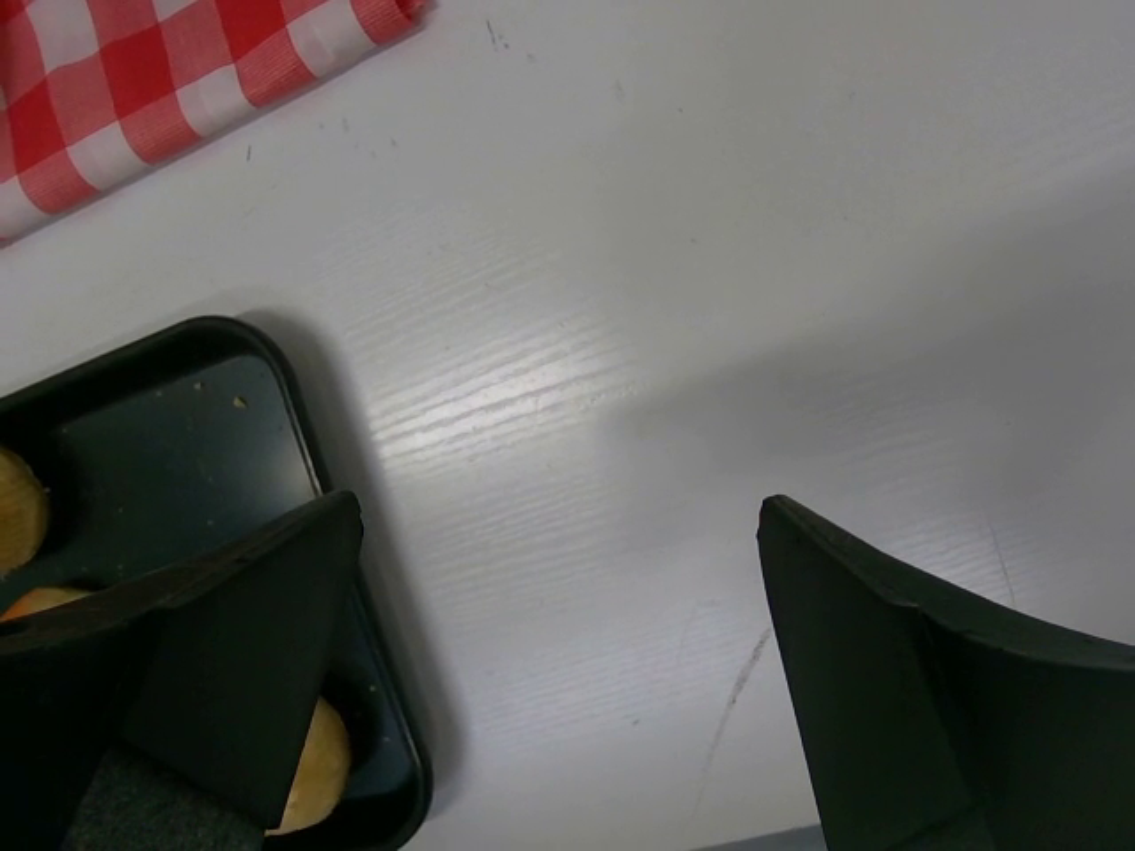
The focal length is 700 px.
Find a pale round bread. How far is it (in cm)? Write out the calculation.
Location: (22, 495)
Endpoints: (23, 463), (23, 564)
Span in the image = 564 - 463 = 101 px
Physical span ≈ 4.7 cm
Depth = focal length * physical span / span in the image = 700 * 4.7 / 101 = 32.6 cm
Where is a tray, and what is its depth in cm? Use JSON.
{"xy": [171, 444], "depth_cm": 31.4}
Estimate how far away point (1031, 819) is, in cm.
6.5
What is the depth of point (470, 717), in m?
0.300
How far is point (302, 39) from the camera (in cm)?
26.7
